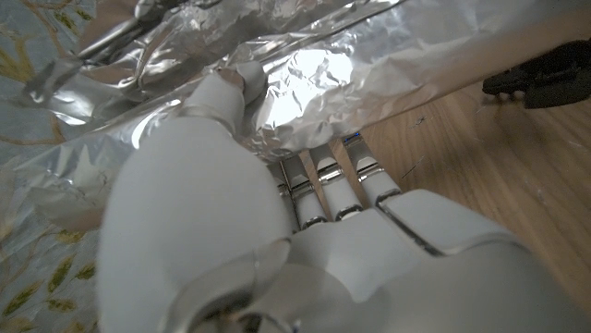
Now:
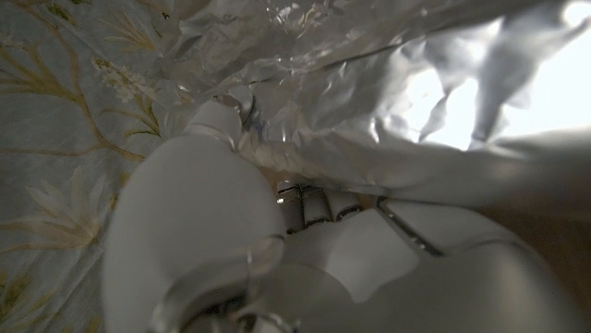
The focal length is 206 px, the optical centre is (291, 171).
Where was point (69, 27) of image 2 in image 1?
[70, 33]
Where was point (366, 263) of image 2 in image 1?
moved
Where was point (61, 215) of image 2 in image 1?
out of view
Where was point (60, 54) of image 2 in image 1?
[49, 51]
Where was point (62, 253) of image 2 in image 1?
out of view
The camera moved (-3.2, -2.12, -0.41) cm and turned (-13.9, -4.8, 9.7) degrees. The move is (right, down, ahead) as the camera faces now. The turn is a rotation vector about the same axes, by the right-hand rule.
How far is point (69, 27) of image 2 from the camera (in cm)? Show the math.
Match in image 1: (70, 33)
Lens distortion: small, but non-square pixels can throw off triangulation
Depth by eye ≈ 36.2 cm
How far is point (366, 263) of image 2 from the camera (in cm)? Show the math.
Match in image 1: it moved, so can't triangulate
Depth by eye ≈ 5.6 cm
